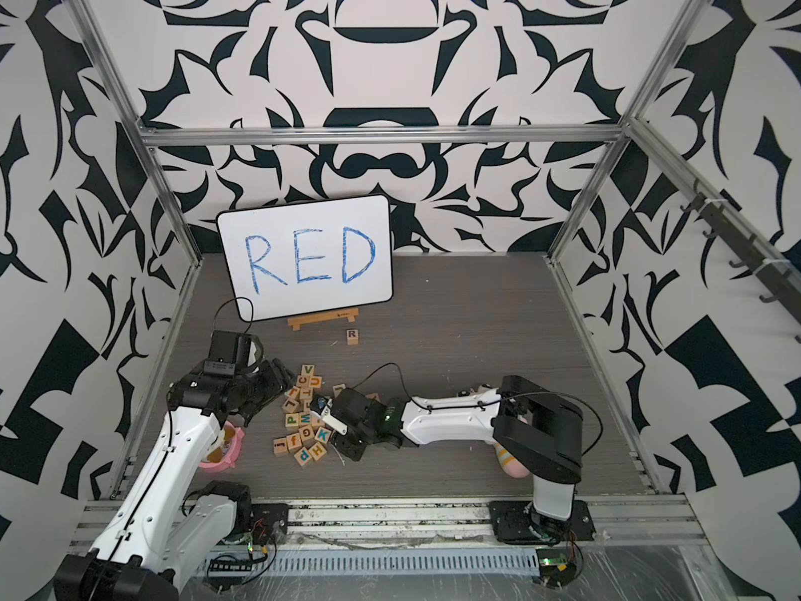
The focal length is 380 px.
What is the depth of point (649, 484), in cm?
83.3
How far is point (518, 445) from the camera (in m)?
0.46
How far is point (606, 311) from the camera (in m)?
1.03
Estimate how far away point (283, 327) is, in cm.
103.0
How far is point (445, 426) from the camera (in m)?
0.56
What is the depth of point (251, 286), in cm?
95.9
